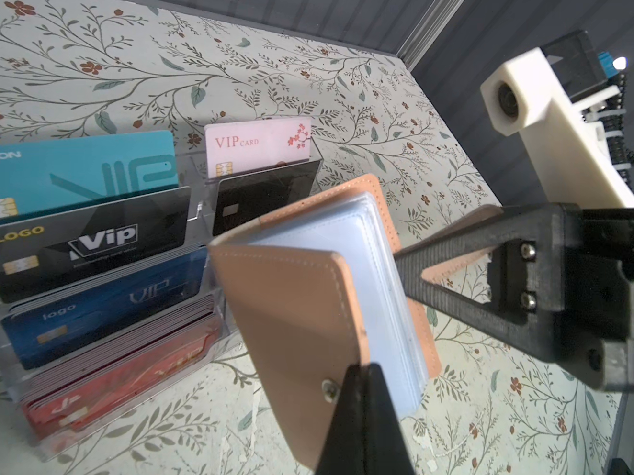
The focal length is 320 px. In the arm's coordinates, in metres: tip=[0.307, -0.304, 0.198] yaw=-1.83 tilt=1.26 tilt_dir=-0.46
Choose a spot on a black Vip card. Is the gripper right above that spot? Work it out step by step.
Black Vip card: pixel (43, 253)
Going straight down, the gripper lands at: (305, 411)
Gap right in the picture ~ -0.115 m
Gap up in the picture ~ 0.062 m
Picture right, in the arm's axes = (cos(yaw), sin(yaw)) = (cos(-1.83), sin(-1.83)) = (-0.256, -0.967)
Picture up, in the arm's axes = (-sin(yaw), cos(yaw)) = (0.967, -0.256)
Move = gap right * picture right + gap up * picture up = -0.115 * (-0.256, -0.967) + 0.062 * (0.967, -0.256) = (0.089, 0.095) m
Target = tip + move = (0.307, -0.304) + (0.089, 0.095) = (0.396, -0.209) m
Distance to move = sqrt(0.089**2 + 0.095**2) = 0.130 m
Lined up (within 0.02 m)? 0.130 >= 0.02, so no
